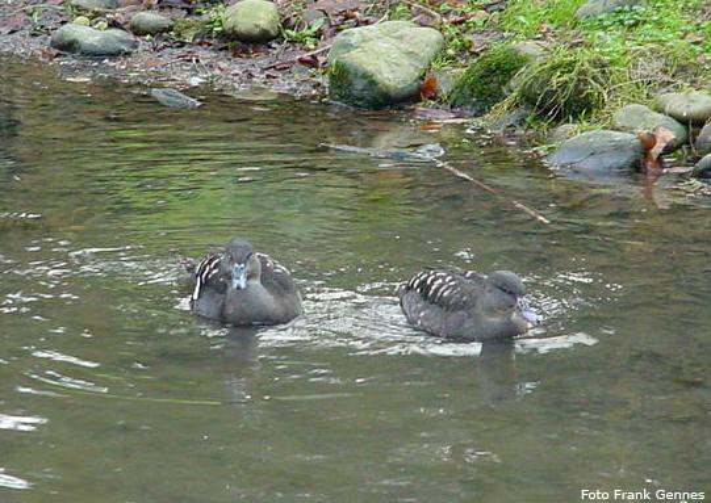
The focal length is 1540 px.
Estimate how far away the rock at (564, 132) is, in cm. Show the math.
Opposite edges: (548, 140), (578, 124)
Actual span ≈ 30.0 cm
Span in the image = sqrt((578 - 548)^2 + (140 - 124)^2) = 34 px
Distance = focal length * actual span / span in the image = 1540 * 30.0 / 34 = 1358.8 cm
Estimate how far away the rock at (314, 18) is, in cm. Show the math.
Opposite edges: (300, 17), (327, 17)
Actual span ≈ 31.7 cm
Span in the image = 327 - 300 = 27 px
Distance = focal length * actual span / span in the image = 1540 * 31.7 / 27 = 1808.1 cm
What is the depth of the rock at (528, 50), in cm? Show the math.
Opposite edges: (514, 47), (547, 48)
Actual span ≈ 32.4 cm
Span in the image = sqrt((547 - 514)^2 + (48 - 47)^2) = 33 px
Distance = focal length * actual span / span in the image = 1540 * 32.4 / 33 = 1512.0 cm
